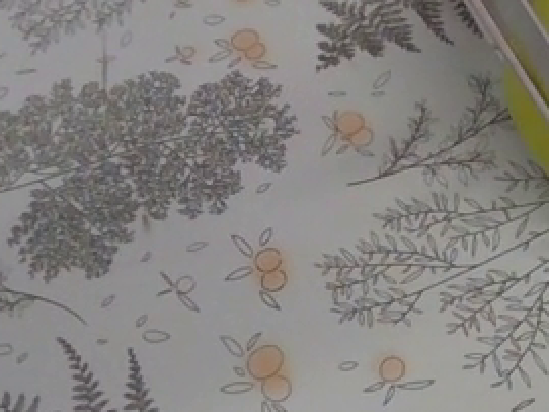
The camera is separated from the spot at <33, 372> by 31.7 cm.
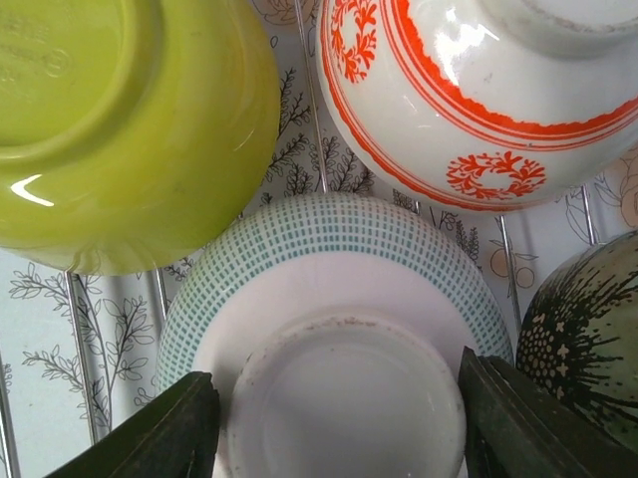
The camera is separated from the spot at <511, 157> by 11.1 cm.
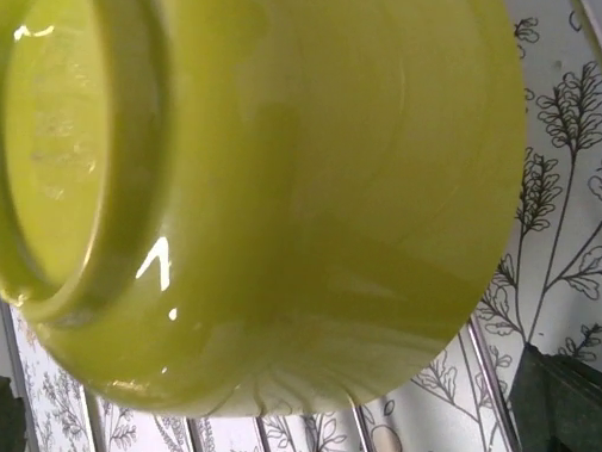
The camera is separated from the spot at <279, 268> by 6.5 cm.
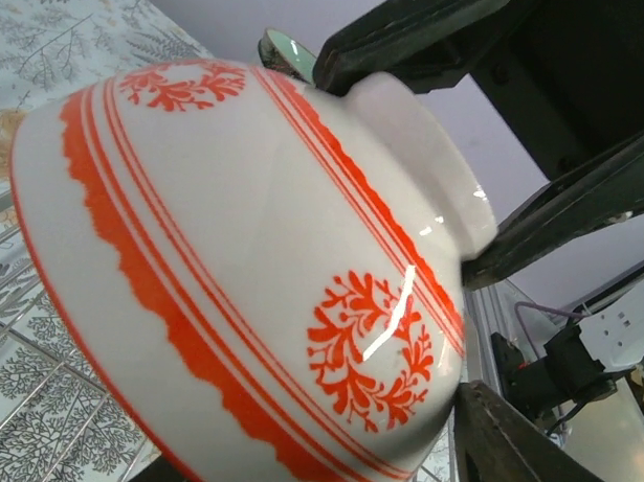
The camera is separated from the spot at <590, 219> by 9.4 cm.
